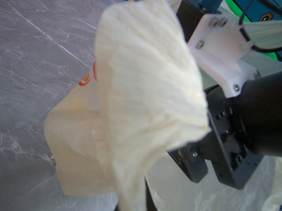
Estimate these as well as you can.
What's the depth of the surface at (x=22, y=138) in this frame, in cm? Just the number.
21.9
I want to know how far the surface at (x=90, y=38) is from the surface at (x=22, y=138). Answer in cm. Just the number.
29.2
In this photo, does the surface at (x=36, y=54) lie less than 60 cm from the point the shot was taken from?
Yes.
